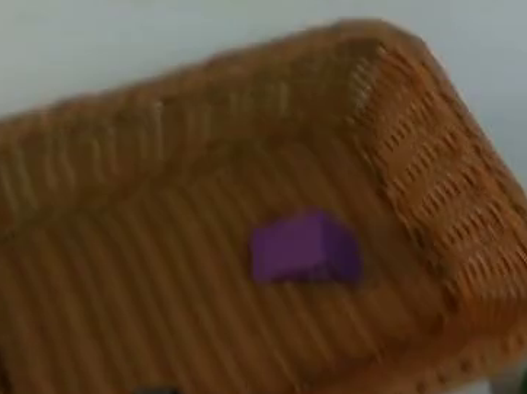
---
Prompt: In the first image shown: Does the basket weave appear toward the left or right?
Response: left

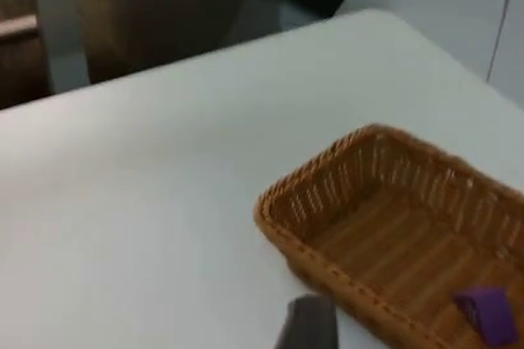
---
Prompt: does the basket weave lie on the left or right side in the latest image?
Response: right

